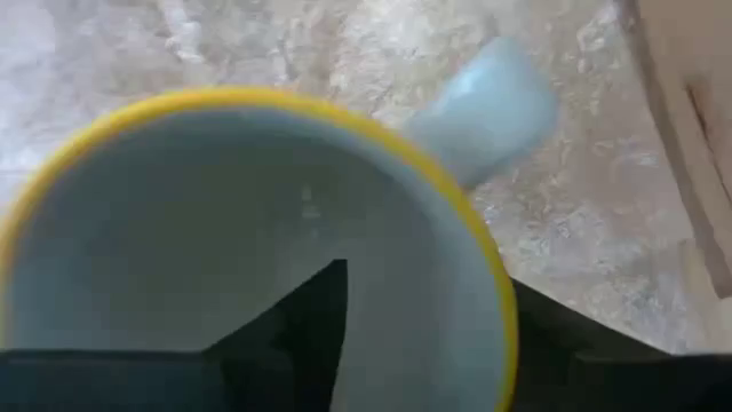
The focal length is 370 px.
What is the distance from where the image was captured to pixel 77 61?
0.578 ft

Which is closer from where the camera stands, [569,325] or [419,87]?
[569,325]

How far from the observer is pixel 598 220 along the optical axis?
0.166 metres

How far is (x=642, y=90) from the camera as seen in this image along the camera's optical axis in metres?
0.161

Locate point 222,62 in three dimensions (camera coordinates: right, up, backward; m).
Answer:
(-0.067, 0.068, -0.172)

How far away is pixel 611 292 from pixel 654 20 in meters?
0.121

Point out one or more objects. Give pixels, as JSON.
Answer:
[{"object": "mug", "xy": [395, 292]}]

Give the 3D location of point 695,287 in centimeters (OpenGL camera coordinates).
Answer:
(14.9, -3.6, -16.6)

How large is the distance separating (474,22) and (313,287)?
0.142 metres

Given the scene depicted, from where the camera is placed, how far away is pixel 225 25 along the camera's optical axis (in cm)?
17.0

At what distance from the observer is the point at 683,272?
16.6 centimetres

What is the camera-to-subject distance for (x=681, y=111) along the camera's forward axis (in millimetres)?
161

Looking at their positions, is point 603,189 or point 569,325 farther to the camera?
point 603,189

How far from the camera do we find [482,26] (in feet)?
0.536

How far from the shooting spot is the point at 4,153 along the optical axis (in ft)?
0.596

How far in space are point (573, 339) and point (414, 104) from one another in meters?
0.127

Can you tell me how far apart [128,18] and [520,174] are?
0.196m
